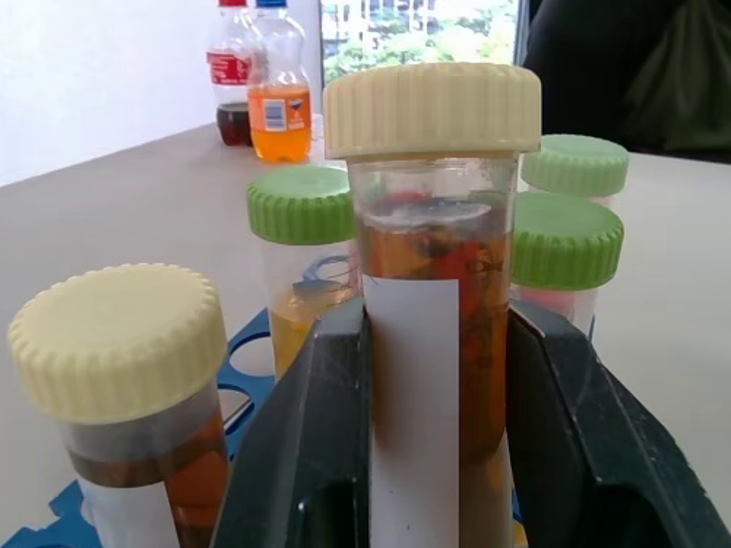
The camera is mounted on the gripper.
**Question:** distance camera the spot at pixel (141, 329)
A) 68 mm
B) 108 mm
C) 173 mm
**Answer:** B)

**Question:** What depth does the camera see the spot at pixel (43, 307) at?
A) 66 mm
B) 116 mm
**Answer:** B)

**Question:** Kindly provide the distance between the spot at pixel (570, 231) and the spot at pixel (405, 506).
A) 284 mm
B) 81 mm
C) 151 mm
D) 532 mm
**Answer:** B)

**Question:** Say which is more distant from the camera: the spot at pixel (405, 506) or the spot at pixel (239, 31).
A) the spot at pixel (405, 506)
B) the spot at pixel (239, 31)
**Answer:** B)

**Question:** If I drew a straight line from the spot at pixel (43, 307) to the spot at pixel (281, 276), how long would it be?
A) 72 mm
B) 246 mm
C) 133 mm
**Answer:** A)

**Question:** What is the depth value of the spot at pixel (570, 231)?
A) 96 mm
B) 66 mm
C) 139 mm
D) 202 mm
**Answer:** C)

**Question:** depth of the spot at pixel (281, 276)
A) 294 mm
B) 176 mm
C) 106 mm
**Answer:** B)

